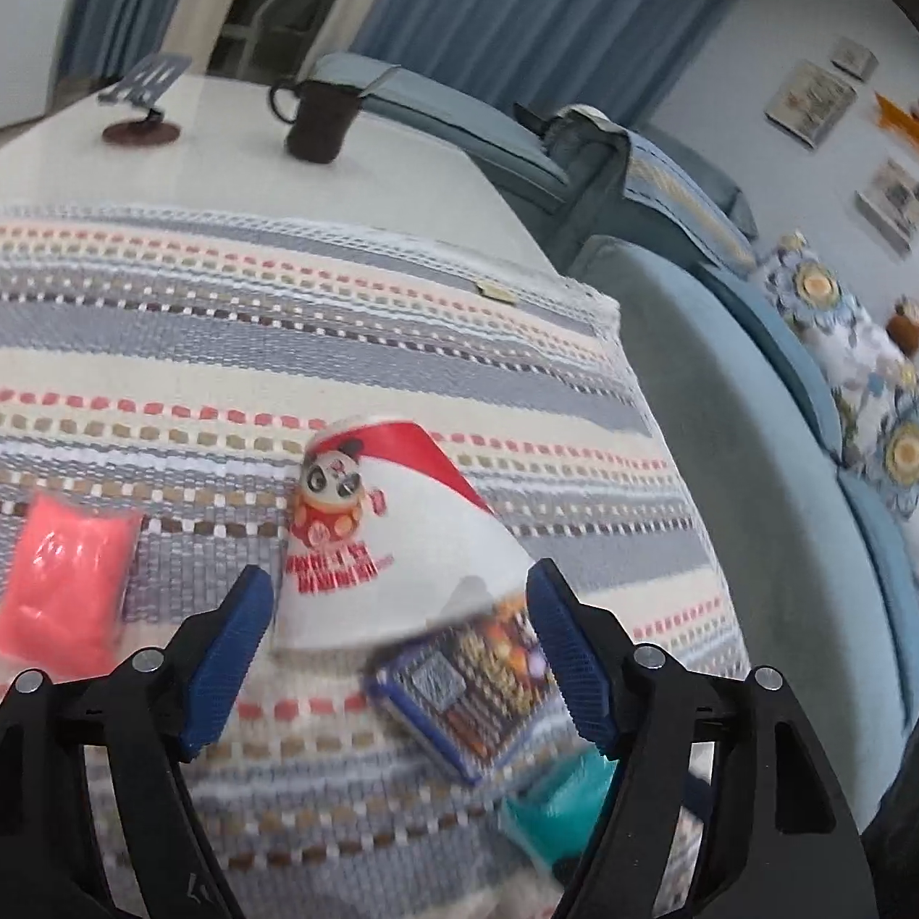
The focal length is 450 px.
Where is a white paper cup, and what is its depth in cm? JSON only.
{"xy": [395, 550], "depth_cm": 14.2}
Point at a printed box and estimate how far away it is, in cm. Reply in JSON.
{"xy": [467, 695], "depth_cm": 14.5}
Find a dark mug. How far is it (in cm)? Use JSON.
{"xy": [319, 123], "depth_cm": 38.5}
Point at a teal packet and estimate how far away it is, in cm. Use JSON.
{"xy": [561, 804], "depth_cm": 12.2}
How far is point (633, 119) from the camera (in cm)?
161.8
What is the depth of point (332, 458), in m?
0.154
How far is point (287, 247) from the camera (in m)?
0.282
